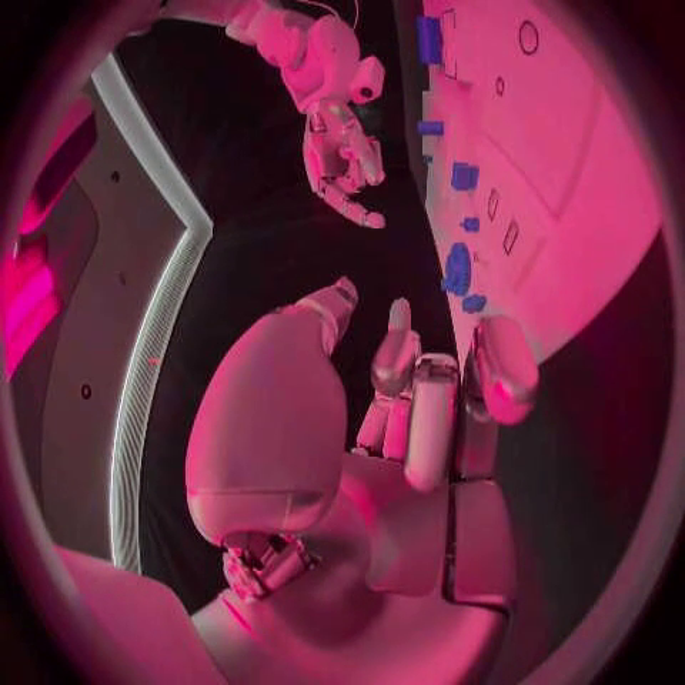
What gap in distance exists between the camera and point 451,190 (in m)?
0.233

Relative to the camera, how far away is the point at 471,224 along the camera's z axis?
17.5cm

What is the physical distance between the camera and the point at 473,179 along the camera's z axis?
0.528 feet
